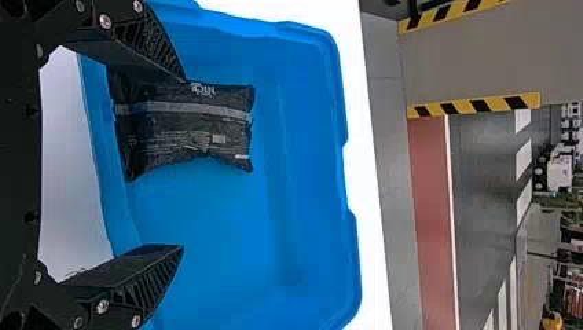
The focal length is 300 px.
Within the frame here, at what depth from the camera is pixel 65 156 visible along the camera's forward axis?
0.727 ft

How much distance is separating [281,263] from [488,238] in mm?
4906

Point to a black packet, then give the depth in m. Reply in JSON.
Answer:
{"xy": [191, 124], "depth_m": 0.240}

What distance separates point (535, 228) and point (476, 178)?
4.626 metres

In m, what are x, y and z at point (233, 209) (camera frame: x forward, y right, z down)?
(0.317, -0.063, 0.049)

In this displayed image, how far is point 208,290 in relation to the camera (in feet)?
0.974

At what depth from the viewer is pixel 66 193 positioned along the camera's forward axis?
0.729 feet

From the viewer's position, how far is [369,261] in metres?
0.509

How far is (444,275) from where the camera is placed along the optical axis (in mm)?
3003

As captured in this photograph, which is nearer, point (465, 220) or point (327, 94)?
point (327, 94)

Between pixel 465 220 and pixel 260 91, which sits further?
pixel 465 220

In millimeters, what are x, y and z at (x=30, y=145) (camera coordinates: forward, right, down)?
(90, -80, -6)

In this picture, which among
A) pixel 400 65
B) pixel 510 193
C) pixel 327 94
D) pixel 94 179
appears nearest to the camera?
pixel 94 179

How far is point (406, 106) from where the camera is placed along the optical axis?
89.93 inches

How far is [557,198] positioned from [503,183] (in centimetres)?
350.4

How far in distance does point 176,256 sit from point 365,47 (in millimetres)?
1974

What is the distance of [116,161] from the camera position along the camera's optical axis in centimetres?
18.7

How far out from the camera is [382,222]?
6.804 ft
